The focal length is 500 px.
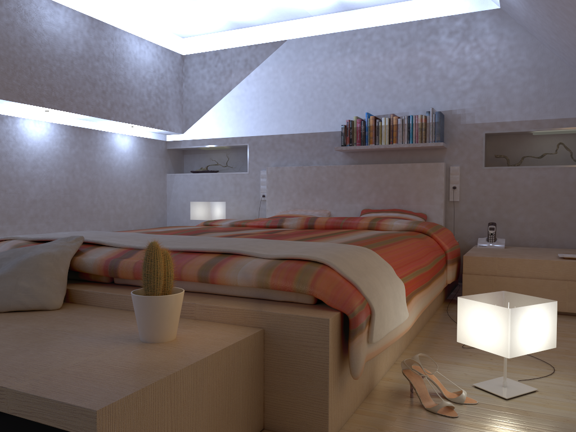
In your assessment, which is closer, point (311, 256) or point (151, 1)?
point (311, 256)

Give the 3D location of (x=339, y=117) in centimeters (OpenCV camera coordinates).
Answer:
(47, -90, 455)

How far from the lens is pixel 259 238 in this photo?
8.05 ft

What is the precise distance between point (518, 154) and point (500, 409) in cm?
306

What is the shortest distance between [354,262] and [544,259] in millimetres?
1883

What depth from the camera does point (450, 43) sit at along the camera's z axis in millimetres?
4116

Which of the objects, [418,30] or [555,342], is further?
[418,30]

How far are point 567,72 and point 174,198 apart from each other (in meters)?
3.81

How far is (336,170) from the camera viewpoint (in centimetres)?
447

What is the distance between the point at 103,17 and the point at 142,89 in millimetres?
702

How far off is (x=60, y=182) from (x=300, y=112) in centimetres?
221

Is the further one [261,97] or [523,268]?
[261,97]

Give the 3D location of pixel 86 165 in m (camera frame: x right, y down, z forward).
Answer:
(-1.79, -0.45, 4.43)

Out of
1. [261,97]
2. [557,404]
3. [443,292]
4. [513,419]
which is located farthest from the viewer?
[261,97]

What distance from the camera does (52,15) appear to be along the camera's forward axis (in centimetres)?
384

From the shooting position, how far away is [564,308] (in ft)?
9.77

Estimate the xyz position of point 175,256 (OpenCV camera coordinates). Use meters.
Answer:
(-0.41, 0.15, 1.83)

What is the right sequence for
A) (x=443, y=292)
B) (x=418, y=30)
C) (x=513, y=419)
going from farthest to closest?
(x=418, y=30) > (x=443, y=292) > (x=513, y=419)

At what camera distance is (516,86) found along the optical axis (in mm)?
3914

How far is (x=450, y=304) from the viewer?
3.30 m

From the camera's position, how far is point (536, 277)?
3.05 metres

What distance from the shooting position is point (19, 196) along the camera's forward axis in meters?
3.86

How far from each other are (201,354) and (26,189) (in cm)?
328
